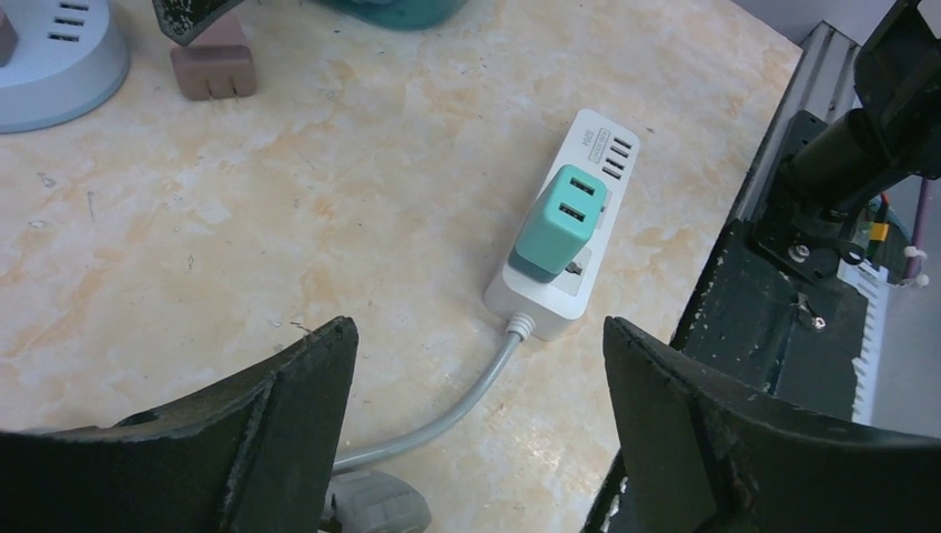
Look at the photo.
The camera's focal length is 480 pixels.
[request] A person faces the camera. To push the brownish plug @ (213, 63) toward the teal plug @ (559, 222), which way should they slide it, their right or left?
[reply] left
[request] If the rule is 'grab the teal plug @ (559, 222) unless it is closer to the camera than the white power strip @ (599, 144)', should the teal plug @ (559, 222) be grabbed?
[reply] no
[request] Suppose a lens blur is added that grows stronger with distance from the camera. Which of the white power strip or the teal plug @ (559, 222) would be more blurred?
[reply] the white power strip
[request] If this picture were rotated 90 degrees counterclockwise, which of the brownish plug @ (213, 63) or the white power strip would be further left?
[reply] the brownish plug
[request] Hand placement for shoving the brownish plug @ (213, 63) toward the gripper: right or left side of it, from the camera's view?
[reply] left
[request] Which way, left or right, would I slide the gripper in a photo edit to move it away from the white power strip?
[reply] left
